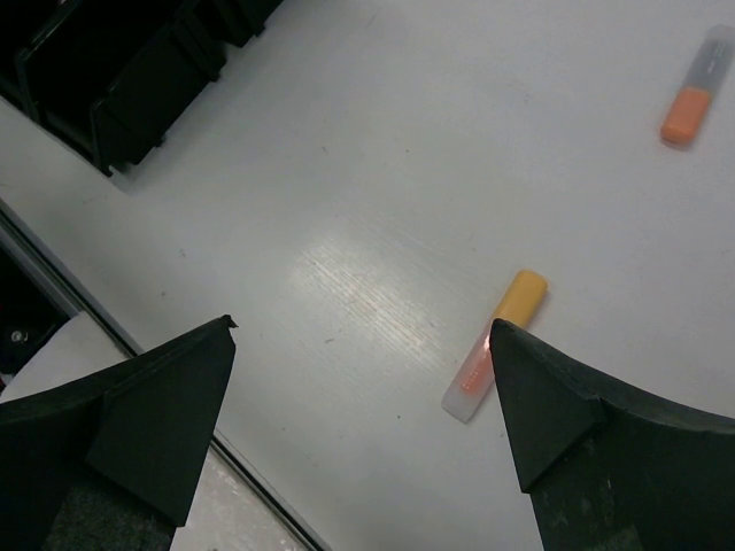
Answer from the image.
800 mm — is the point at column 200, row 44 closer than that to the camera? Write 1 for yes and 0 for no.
1
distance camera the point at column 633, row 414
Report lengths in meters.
0.072 m
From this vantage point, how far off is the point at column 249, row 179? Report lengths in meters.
0.419 m
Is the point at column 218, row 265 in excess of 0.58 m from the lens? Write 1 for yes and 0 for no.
0
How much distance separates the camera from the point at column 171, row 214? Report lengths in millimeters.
423 mm
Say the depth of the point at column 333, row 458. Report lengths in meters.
0.328 m
